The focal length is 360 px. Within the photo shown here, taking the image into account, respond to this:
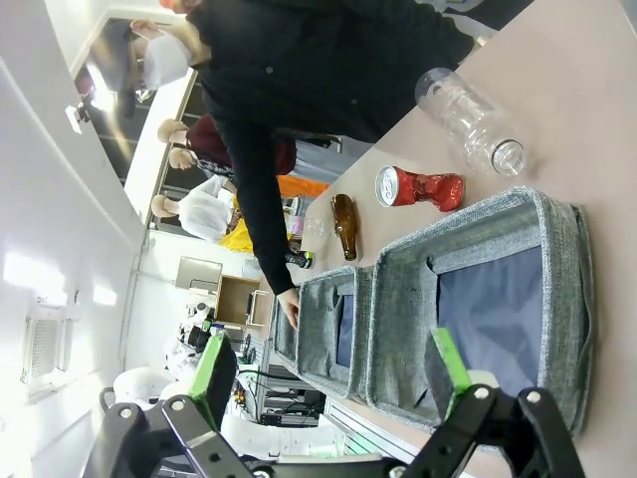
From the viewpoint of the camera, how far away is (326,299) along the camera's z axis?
0.825 m

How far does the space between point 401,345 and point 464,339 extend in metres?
0.102

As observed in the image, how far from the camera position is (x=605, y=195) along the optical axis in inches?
10.14

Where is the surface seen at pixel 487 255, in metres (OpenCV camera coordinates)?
(0.197, 0.009, 0.396)

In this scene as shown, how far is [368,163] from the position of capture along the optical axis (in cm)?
83.3

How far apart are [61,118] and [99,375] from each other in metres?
3.227

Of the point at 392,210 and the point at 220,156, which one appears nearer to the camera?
the point at 392,210

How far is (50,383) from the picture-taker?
240.0cm

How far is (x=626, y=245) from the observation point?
23.1cm

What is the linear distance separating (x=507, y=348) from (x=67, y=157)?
10.278 feet

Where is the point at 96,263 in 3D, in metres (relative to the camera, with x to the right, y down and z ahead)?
(-2.545, 0.173, 3.572)

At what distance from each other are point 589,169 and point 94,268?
4.305 metres

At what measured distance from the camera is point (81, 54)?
2.617 m

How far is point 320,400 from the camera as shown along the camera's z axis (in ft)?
8.388

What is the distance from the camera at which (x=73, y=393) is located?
2936 mm

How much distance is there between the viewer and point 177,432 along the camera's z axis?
8.4cm

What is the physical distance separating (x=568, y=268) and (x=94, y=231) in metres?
4.086

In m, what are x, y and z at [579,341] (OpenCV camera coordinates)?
(0.208, 0.074, 0.231)

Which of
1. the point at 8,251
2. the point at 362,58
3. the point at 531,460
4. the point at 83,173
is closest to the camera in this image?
the point at 531,460

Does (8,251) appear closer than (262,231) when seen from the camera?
No

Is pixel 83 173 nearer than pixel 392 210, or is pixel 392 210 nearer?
pixel 392 210

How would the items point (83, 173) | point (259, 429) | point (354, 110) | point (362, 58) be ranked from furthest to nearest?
1. point (83, 173)
2. point (259, 429)
3. point (354, 110)
4. point (362, 58)

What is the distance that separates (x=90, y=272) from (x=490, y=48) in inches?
161.67
